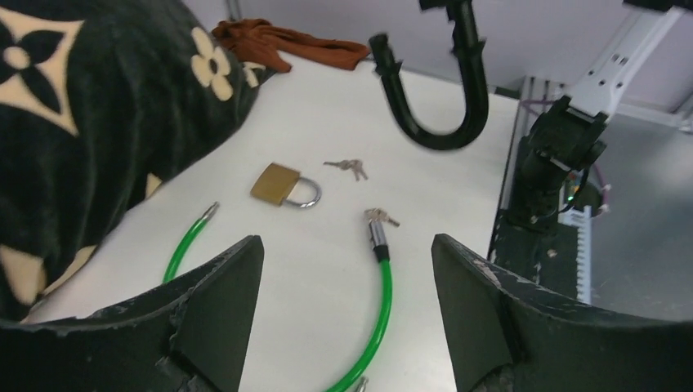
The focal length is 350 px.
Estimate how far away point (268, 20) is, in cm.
88.8
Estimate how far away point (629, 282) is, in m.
0.462
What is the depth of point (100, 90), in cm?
42.0
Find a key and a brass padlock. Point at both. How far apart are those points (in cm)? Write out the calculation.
Key: at (376, 214), depth ≈ 51.3 cm
Brass padlock: at (278, 180), depth ≈ 54.1 cm
Gap across the image ≈ 15.7 cm
Depth gap = 54.1 − 51.3 = 2.8 cm
Straight-line distance = √(gap across the image² + depth gap²) = √(15.7² + 2.8²) = 15.9 cm
